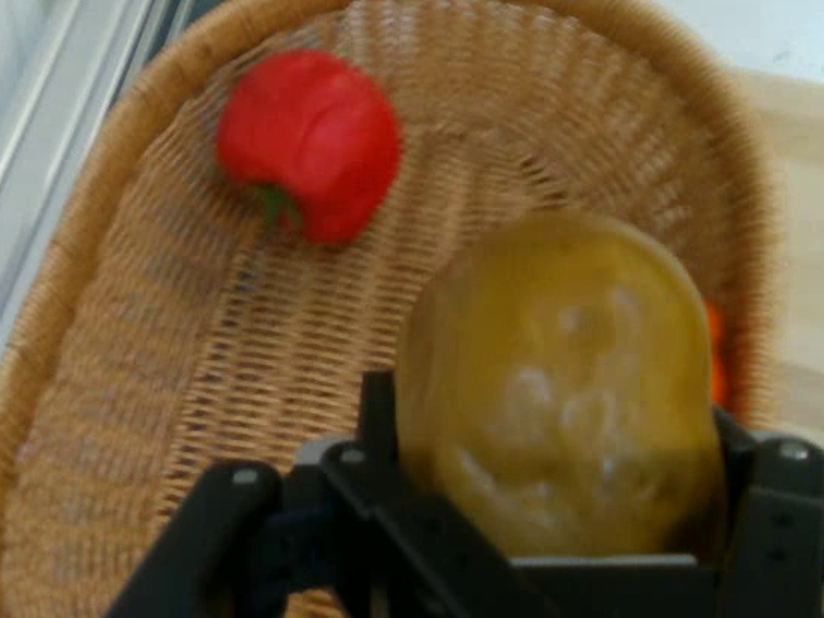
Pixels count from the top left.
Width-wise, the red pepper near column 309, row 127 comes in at 76 mm.
